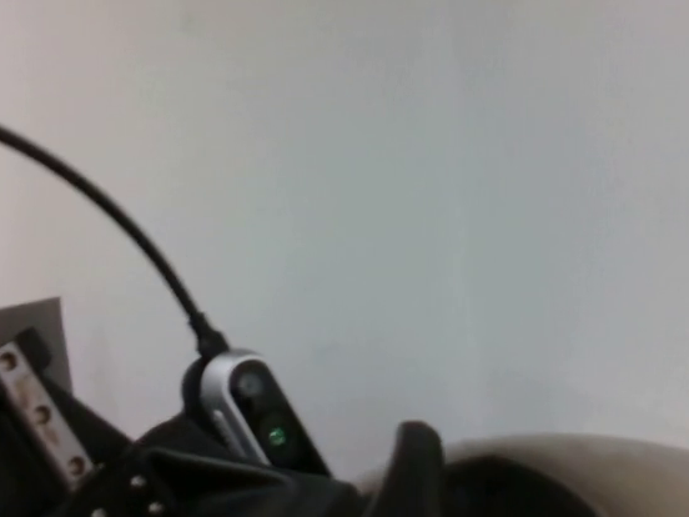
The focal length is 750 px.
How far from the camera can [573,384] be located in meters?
0.668

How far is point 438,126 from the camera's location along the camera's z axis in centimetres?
68.4

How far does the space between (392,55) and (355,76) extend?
3.7 centimetres

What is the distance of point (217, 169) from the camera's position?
2.269 ft

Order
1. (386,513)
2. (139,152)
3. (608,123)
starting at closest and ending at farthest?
(386,513) < (608,123) < (139,152)

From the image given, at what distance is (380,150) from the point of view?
2.260 ft

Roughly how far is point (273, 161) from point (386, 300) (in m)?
0.166

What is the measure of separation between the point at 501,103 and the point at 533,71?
0.039 meters

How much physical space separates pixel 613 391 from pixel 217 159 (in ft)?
1.326

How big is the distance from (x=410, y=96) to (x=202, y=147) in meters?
0.191

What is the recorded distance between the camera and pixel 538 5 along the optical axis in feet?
2.032

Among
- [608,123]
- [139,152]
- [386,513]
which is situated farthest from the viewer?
[139,152]

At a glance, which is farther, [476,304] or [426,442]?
[476,304]

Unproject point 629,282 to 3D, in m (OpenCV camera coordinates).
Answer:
(0.234, 0.020, 0.620)

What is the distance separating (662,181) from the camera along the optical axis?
23.04 inches

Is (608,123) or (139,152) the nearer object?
(608,123)

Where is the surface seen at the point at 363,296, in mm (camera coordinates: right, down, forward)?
(18, 36, 712)

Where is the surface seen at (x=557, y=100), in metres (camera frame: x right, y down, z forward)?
(0.175, -0.130, 0.626)

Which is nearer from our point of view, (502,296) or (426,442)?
(426,442)

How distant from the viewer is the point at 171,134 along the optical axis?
683 mm

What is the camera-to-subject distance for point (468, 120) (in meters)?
0.677

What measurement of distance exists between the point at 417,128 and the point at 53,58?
1.041 ft

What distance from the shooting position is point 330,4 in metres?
0.657
